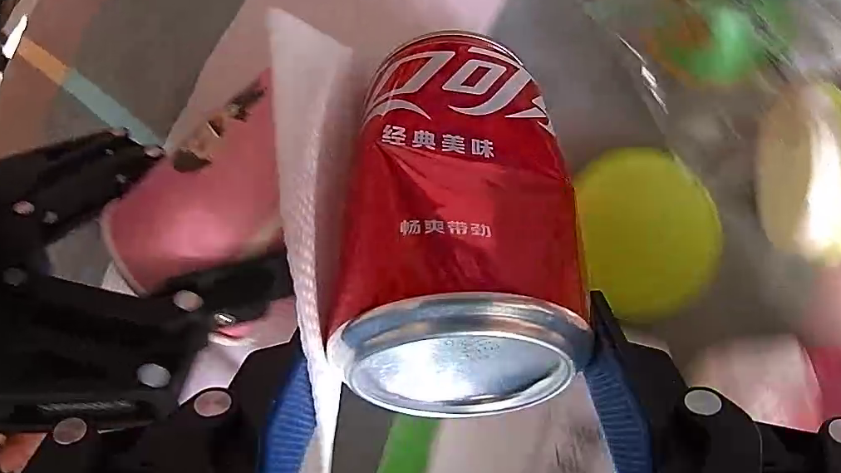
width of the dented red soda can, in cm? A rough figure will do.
Around 5 cm
